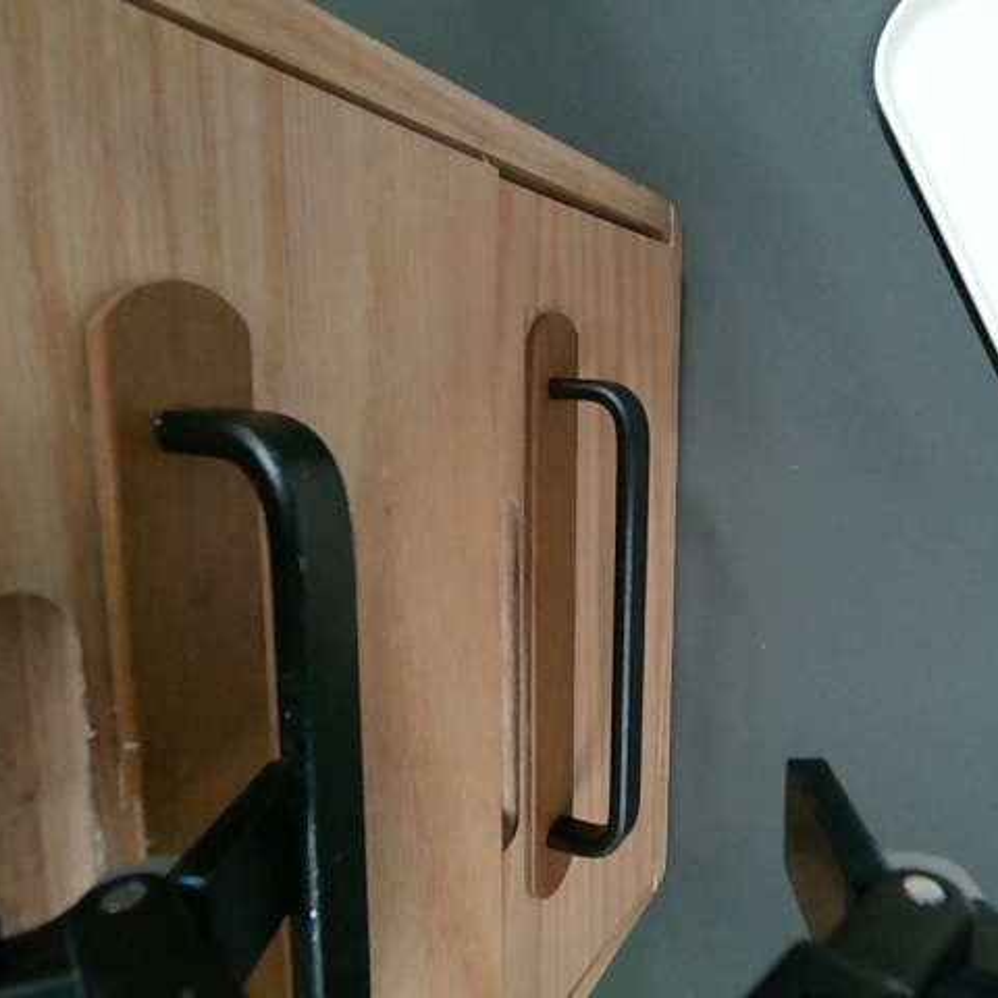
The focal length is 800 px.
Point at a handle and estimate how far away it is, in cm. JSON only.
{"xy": [294, 473], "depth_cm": 12.8}
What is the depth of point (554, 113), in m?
0.397
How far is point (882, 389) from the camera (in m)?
0.349
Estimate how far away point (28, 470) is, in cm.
11.8
